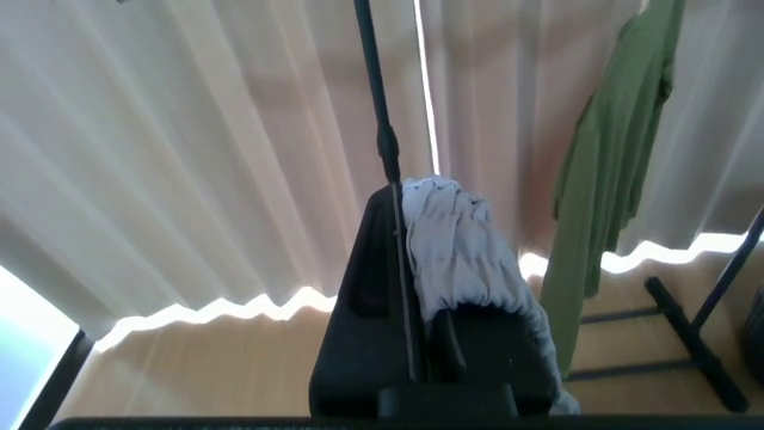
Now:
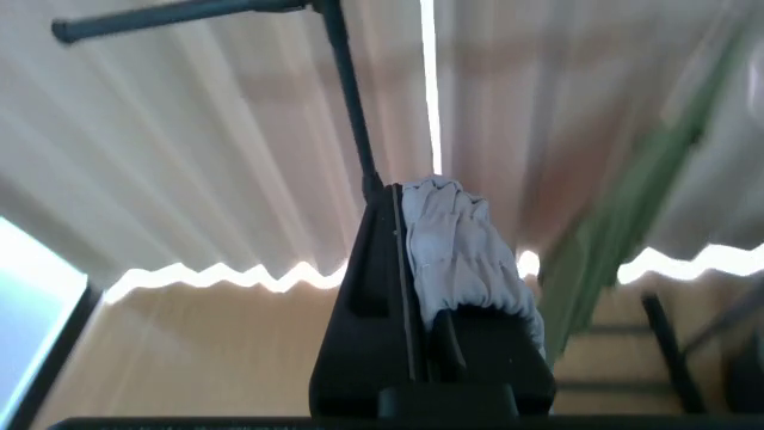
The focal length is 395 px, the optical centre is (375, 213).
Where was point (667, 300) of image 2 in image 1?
[670, 283]
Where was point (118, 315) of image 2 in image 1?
[109, 368]
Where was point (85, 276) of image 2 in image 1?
[77, 326]
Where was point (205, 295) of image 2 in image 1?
[204, 332]
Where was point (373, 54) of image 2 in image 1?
hidden
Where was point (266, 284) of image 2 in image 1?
[269, 313]
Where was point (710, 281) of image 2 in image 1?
[707, 262]
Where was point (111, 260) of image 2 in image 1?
[106, 304]
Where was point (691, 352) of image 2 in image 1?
[702, 327]
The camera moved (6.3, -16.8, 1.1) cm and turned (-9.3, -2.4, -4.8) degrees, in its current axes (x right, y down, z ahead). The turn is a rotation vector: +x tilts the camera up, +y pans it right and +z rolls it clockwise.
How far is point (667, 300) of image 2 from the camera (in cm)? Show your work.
Same point in image 1: (670, 283)
Lens distortion: small
With the camera's turn undone = (670, 283) rotated by (9.3, 2.4, 4.8) degrees = (686, 245)
Parallax in y = 245 - 300 = -55 px
Pixels from centre = 245 - 213 = 32 px
Depth = (focal length * move down - pixels from centre * move ahead) / parallax = (395 * (-16.8) - 32 * 1.1) / (-55) = (-6636 - 35.2) / (-55) = -6671.2 / (-55) = 121.3 cm
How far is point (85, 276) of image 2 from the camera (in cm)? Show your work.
Same point in image 1: (77, 326)
Lens distortion: small
With the camera's turn undone = (77, 326) rotated by (9.3, 2.4, 4.8) degrees = (104, 234)
Parallax in y = 234 - 276 = -42 px
Pixels from centre = 234 - 213 = 21 px
Depth = (focal length * move down - pixels from centre * move ahead) / parallax = (395 * (-16.8) - 21 * 1.1) / (-42) = (-6636 - 23.1) / (-42) = -6659.1 / (-42) = 158.6 cm
